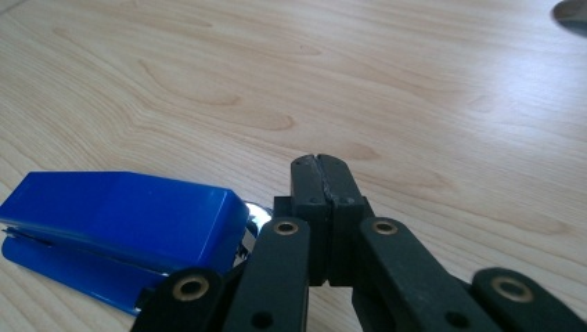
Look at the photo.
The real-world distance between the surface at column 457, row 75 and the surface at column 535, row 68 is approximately 1.7 in.
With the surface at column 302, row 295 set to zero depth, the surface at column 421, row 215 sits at 3.3 in.
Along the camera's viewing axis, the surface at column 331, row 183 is 3.4 in out.
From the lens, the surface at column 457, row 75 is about 7.0 in away.
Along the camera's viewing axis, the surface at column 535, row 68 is 6.9 in out.
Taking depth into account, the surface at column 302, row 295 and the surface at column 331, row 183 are 1.5 in apart.
